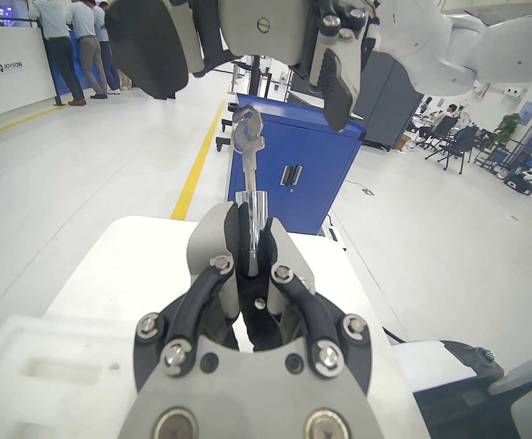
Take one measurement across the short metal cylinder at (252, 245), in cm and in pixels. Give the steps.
Physical size ≈ 4.8 cm
Edge pixels: (251, 191), (253, 276)
Apparent size = √((253 - 251)² + (276 - 191)²) = 85 px
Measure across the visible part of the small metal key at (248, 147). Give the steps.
Physical size ≈ 1.7 cm
Edge pixels: (233, 147), (263, 147)
Apparent size = 263 - 233 = 30 px
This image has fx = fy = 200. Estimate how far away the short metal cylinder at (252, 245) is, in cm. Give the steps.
Depth = focal length × physical size / apparent size = 200 × 4.8 / 85 = 11.3 cm
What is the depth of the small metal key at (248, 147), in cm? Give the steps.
Depth = focal length × physical size / apparent size = 200 × 1.7 / 30 = 11.3 cm
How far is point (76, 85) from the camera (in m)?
2.94
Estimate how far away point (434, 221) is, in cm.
205.8
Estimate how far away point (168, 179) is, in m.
1.81
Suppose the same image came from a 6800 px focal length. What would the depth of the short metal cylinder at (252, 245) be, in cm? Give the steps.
Depth = focal length × physical size / apparent size = 6800 × 4.8 / 85 = 384.0 cm
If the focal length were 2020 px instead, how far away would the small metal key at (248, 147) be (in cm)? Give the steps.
Depth = focal length × physical size / apparent size = 2020 × 1.7 / 30 = 114.5 cm
